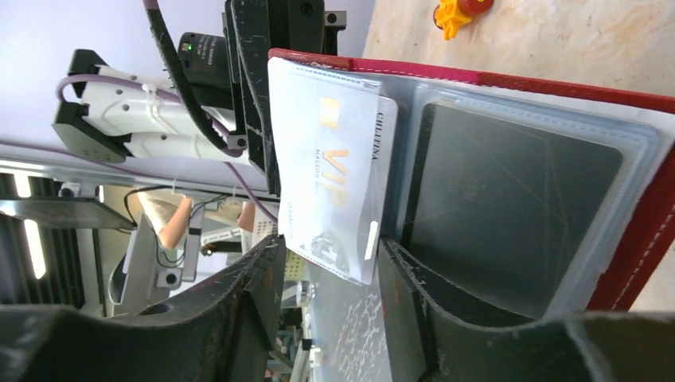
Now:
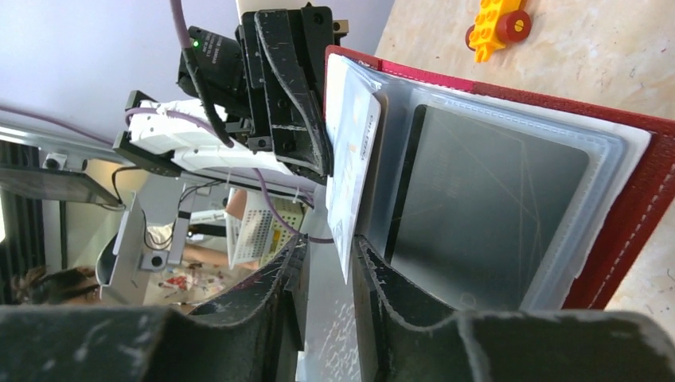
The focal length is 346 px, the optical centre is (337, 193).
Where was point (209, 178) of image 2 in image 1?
[215, 193]
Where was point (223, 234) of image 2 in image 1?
[239, 249]
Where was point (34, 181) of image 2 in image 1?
[49, 210]
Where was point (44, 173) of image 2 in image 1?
[57, 201]
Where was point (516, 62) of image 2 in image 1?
[483, 34]
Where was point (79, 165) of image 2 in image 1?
[92, 191]
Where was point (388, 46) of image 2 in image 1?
[373, 42]
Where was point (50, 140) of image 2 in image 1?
[65, 171]
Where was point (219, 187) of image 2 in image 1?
[226, 201]
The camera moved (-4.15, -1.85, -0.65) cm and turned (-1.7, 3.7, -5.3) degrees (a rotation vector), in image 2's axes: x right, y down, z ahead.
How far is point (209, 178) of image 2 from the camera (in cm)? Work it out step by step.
Same point in image 1: (215, 193)
Lens distortion: small
With the camera's turn undone = (215, 193) rotated by (1.7, -3.7, 5.3) degrees = (190, 170)
Shift in x = 190 - 209 = -19 px
Pixels from centre = 190 - 337 = -147 px
Depth = (focal length * move right - pixels from centre * move ahead) / shift = (346 * (-4.15) - (-147) * (-0.65)) / (-19) = (-1435.9 - 95.55) / (-19) = -1531.45 / (-19) = 80.6 cm
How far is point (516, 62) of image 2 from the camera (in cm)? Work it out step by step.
Same point in image 1: (483, 34)
Lens distortion: small
With the camera's turn undone = (483, 34) rotated by (1.7, -3.7, 5.3) degrees = (473, 39)
Shift in x = 473 - 516 = -43 px
Pixels from centre = 473 - 337 = 136 px
Depth = (focal length * move right - pixels from centre * move ahead) / shift = (346 * (-4.15) - 136 * (-0.65)) / (-43) = (-1435.9 - (-88.4)) / (-43) = -1347.5 / (-43) = 31.3 cm
